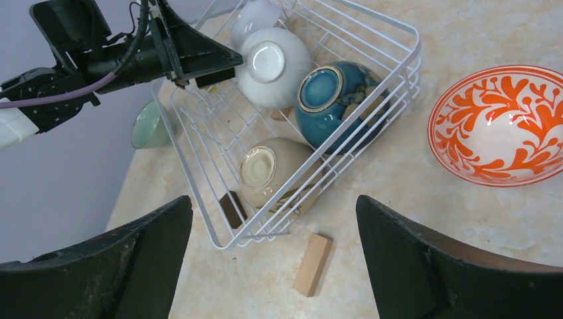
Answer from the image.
Which one's further back, point [122, 306] or the white bowl located at [508, 126]?
white bowl located at [508, 126]
Which is the more distant of point [507, 203] and point [381, 260]?
point [507, 203]
Pick the nearer of point [87, 67] and point [56, 189].
point [87, 67]
